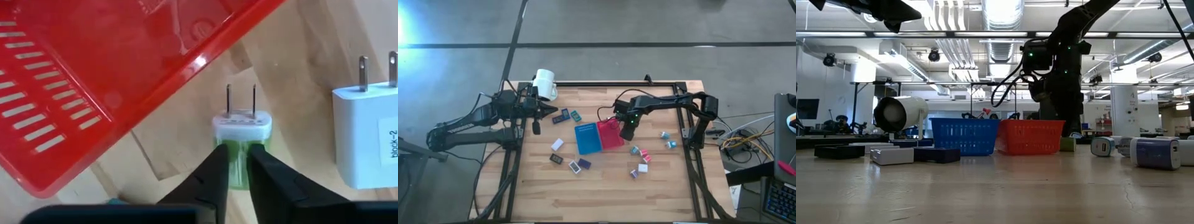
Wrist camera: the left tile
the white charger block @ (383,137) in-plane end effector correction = 6.3 centimeters right / 1.2 centimeters up
